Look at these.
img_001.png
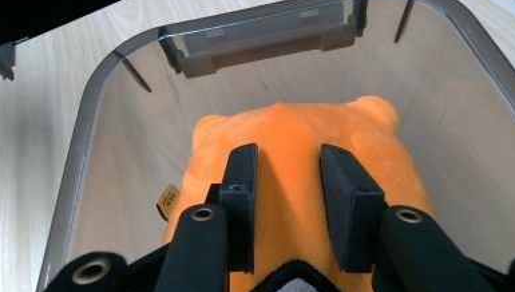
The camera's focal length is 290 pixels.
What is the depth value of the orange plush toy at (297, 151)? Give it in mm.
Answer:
100 millimeters
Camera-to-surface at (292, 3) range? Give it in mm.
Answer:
137 millimeters
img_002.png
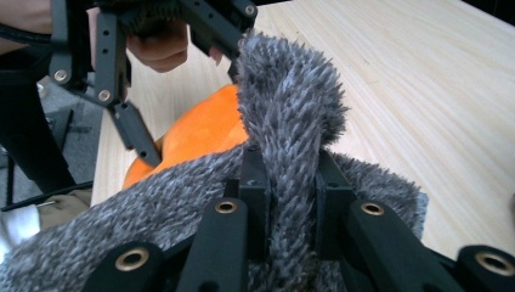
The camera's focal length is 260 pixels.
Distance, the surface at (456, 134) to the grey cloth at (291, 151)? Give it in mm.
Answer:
273 millimeters
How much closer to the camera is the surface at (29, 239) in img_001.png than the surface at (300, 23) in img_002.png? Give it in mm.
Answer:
193 millimeters
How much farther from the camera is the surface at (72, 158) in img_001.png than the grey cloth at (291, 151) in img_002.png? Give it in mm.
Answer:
31 millimeters
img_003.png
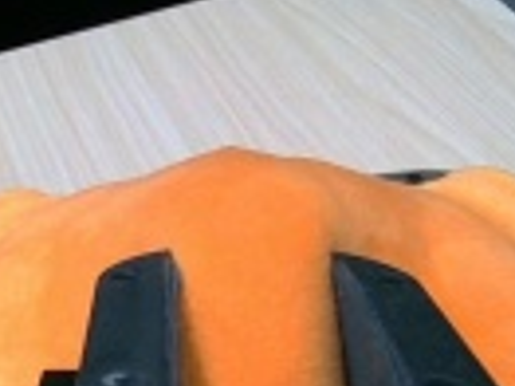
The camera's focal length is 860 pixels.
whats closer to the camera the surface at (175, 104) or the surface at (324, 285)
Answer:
the surface at (324, 285)
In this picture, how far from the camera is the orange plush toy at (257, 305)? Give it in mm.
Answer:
94 millimeters
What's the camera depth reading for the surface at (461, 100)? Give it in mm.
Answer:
478 millimeters
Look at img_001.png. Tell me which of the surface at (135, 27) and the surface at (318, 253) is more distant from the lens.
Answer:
the surface at (135, 27)
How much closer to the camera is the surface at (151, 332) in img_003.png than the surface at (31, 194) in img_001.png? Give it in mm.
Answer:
181 millimeters
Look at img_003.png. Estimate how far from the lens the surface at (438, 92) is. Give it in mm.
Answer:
481 millimeters
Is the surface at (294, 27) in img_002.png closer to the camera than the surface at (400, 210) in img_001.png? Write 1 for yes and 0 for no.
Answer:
0
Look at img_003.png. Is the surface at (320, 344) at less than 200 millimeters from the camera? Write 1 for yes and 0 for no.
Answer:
1
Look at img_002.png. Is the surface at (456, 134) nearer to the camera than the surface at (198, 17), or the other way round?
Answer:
the surface at (198, 17)
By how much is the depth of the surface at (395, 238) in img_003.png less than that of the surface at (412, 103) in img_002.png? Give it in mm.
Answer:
177 millimeters
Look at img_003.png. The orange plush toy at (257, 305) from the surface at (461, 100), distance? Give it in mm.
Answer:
403 millimeters
